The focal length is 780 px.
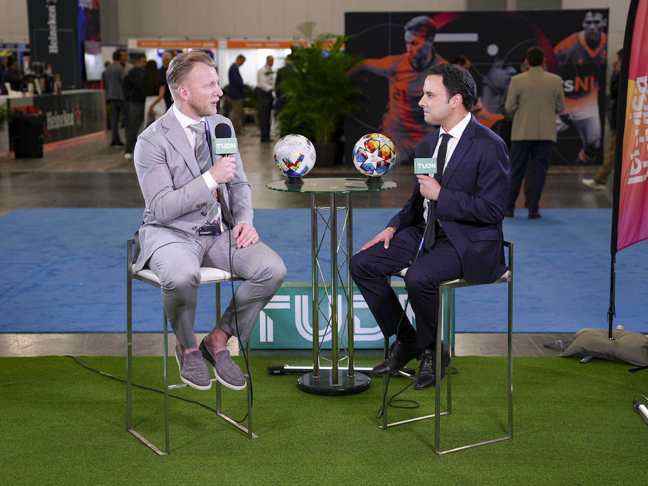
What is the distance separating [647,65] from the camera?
3.55 metres

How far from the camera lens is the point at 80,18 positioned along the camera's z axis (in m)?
18.5

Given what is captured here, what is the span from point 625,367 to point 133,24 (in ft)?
73.0

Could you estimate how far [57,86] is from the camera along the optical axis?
1426cm

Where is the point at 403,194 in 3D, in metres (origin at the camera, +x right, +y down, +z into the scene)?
(0.92, -0.56, 8.93)

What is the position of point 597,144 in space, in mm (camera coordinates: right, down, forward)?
(3917, -1417, 11048)

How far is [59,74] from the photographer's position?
54.5ft

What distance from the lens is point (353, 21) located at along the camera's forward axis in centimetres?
1081

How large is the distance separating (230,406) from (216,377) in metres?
0.30

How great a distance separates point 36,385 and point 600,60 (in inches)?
374

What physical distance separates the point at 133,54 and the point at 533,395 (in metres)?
20.6

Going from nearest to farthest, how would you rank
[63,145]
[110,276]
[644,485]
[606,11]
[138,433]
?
[644,485], [138,433], [110,276], [606,11], [63,145]

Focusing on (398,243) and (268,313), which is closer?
(398,243)

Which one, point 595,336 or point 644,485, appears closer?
point 644,485

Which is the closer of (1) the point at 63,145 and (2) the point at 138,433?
(2) the point at 138,433

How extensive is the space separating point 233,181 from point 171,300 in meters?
0.60

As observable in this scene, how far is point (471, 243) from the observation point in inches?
108

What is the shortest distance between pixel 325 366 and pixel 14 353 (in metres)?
1.49

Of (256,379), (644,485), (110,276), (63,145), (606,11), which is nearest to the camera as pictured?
(644,485)

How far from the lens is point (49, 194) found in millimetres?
8887

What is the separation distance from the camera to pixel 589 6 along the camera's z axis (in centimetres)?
2014

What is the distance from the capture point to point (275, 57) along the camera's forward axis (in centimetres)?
2196

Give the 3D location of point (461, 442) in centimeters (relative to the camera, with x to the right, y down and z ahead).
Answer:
(48, 70, 273)
